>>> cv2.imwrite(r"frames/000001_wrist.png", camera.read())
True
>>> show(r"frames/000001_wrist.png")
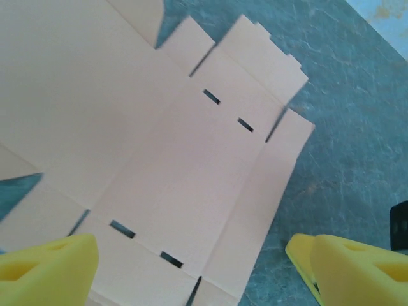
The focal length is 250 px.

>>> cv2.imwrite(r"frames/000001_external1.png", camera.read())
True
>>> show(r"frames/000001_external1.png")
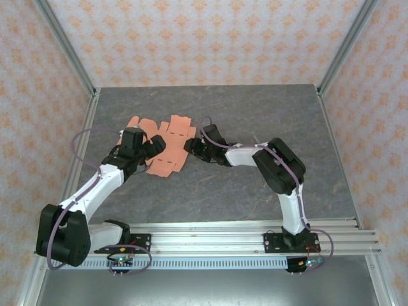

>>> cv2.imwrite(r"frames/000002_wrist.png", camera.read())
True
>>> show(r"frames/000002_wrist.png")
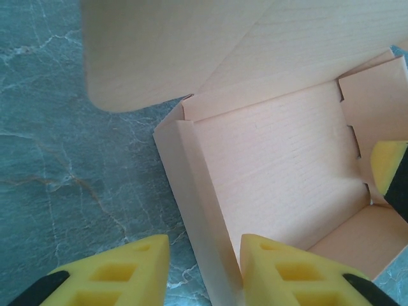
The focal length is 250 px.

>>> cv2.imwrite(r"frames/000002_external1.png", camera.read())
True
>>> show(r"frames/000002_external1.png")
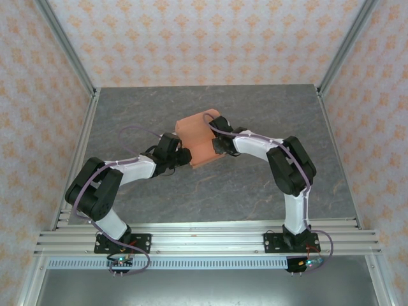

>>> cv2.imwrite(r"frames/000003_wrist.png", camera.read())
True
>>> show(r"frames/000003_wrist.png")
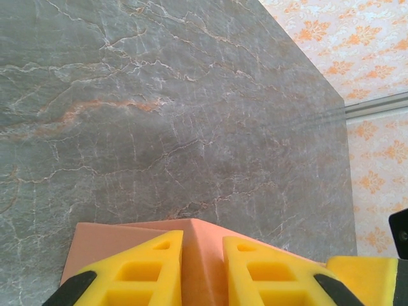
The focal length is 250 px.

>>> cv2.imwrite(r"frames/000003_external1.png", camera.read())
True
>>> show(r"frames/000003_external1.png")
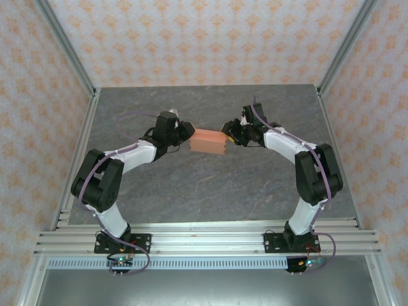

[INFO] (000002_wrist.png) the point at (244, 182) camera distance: 14 centimetres
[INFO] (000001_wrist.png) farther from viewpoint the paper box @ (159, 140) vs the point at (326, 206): The point at (326, 206)
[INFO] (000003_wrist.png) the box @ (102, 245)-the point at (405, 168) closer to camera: The box @ (102, 245)
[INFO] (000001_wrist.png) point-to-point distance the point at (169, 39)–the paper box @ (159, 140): 10 centimetres
